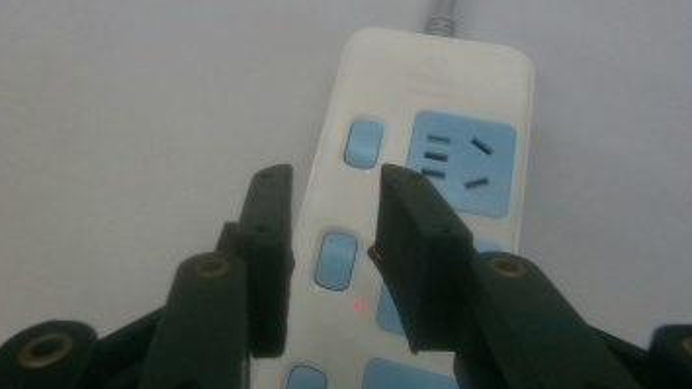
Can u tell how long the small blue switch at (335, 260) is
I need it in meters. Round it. 0.02m
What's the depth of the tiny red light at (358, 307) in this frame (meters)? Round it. 0.13m
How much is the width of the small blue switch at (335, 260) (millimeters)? 11mm
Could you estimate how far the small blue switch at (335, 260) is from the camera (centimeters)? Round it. 14cm
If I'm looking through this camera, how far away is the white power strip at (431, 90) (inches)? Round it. 6in
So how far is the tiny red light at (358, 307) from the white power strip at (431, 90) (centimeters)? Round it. 8cm
